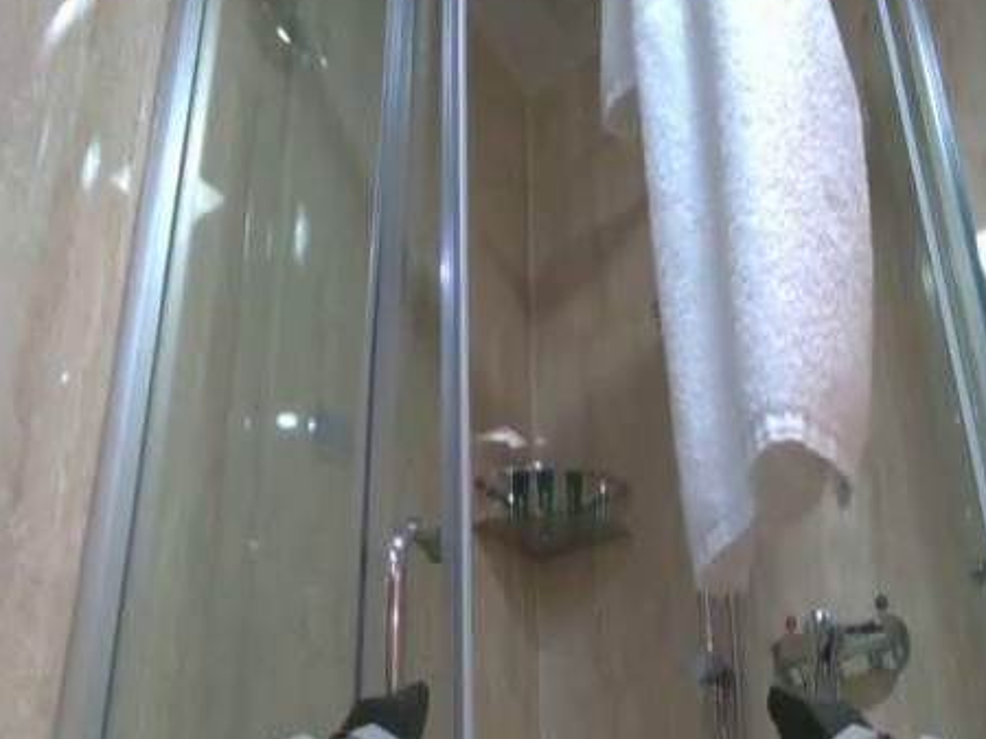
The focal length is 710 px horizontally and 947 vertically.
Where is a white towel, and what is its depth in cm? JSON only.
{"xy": [719, 20], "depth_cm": 45.7}
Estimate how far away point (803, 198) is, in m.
0.415
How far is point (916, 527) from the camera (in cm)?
111.4
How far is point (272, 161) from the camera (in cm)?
92.4
